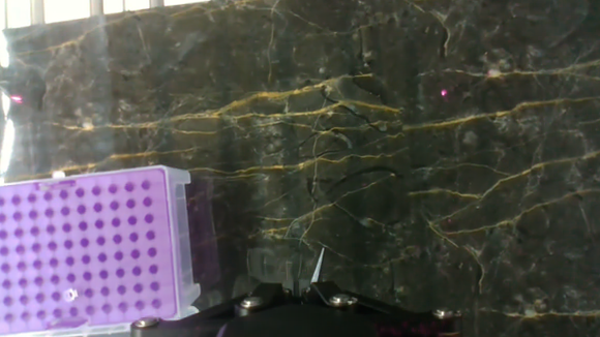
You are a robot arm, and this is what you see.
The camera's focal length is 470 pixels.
Question: What is the distance between the spot at pixel x=428, y=113 and the spot at pixel x=416, y=162, measured point to point?
a) 1.7 cm
b) 0.9 cm
c) 6.1 cm
d) 3.2 cm
Answer: d) 3.2 cm

Question: Not the pixel distance, the real one: how far is the spot at pixel x=128, y=101 from the spot at pixel x=364, y=257?
a) 17.9 cm
b) 27.9 cm
c) 43.5 cm
d) 11.5 cm
Answer: a) 17.9 cm

Question: is the camera less than 20 cm away from the spot at pixel x=364, y=257
a) No
b) Yes
Answer: a) No

Question: Quick one: depth of the spot at pixel x=209, y=68?
a) 49.2 cm
b) 29.9 cm
Answer: b) 29.9 cm

Question: Please tell me the depth of the spot at pixel x=428, y=113 as seen from the camera.
a) 29.0 cm
b) 63.7 cm
c) 43.0 cm
Answer: a) 29.0 cm

Question: I'm checking: the spot at pixel x=128, y=101 further than 53 cm from the camera?
a) No
b) Yes
Answer: a) No

Question: Kindly provide the distance between the spot at pixel x=187, y=130 and the spot at pixel x=412, y=288.
a) 17.1 cm
b) 27.4 cm
Answer: a) 17.1 cm

